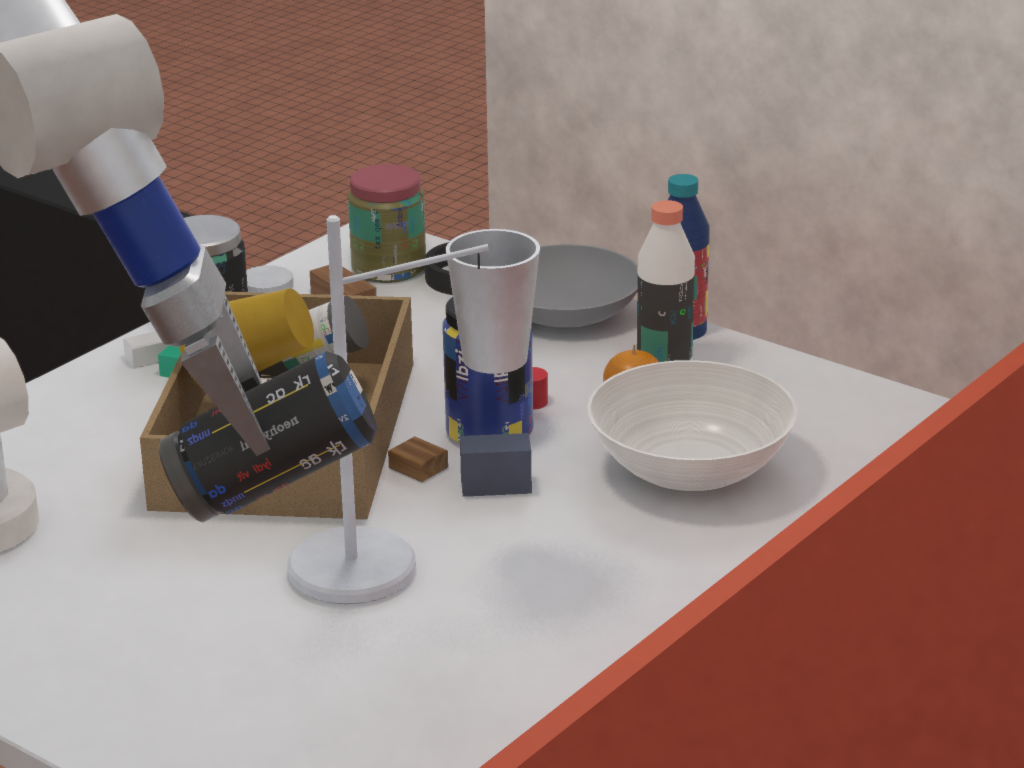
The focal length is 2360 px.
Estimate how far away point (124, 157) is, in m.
1.500
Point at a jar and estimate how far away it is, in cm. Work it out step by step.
Position in the image: (386, 220)
Edge pixels: (384, 164), (389, 266)
Apparent size = sqrt((389 - 384)^2 + (266 - 164)^2) = 102 px
Physical size ≈ 11.1 cm
Depth = focal length * physical size / apparent size = 2360 * 11.1 / 102 = 256.8 cm
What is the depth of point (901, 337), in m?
2.587
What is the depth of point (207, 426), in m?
1.578
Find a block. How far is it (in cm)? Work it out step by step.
Position in the image: (496, 464)
Edge pixels: (461, 466), (531, 463)
Apparent size = sqrt((531 - 461)^2 + (466 - 463)^2) = 70 px
Physical size ≈ 6.3 cm
Depth = focal length * physical size / apparent size = 2360 * 6.3 / 70 = 212.4 cm
